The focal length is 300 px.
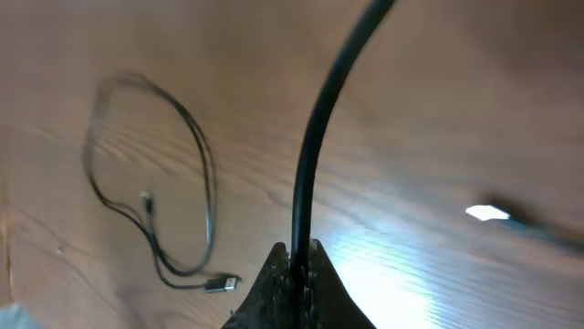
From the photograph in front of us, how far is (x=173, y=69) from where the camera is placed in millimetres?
366

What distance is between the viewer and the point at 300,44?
0.898ft

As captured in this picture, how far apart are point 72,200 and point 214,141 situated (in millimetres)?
377

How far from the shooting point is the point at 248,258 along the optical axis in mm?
326

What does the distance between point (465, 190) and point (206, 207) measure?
26.8 centimetres

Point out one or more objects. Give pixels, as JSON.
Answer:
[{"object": "black cable", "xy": [315, 137]}]

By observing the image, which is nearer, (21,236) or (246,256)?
(246,256)

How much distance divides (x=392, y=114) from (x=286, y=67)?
0.361ft

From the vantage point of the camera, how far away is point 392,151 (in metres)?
0.24

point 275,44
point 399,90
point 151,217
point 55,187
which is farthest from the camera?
point 55,187

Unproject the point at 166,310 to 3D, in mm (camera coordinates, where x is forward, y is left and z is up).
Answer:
(413, 172, -206)

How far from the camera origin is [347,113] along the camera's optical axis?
25.6 centimetres

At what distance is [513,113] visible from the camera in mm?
196

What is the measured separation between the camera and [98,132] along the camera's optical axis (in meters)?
0.47

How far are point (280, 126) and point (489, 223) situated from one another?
189 millimetres

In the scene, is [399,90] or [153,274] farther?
[153,274]

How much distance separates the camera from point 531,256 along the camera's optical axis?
0.20 meters

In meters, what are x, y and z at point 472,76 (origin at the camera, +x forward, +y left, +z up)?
(0.207, -0.129, 0.061)
